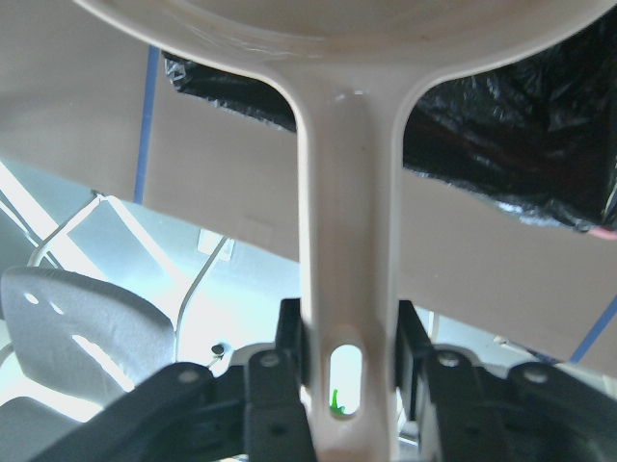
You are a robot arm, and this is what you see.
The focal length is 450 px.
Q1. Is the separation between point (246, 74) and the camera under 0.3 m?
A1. yep

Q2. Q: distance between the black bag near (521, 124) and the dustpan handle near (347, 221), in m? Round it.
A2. 0.25

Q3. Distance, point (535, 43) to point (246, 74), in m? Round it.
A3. 0.08

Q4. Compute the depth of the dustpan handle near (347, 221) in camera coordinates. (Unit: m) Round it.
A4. 0.13

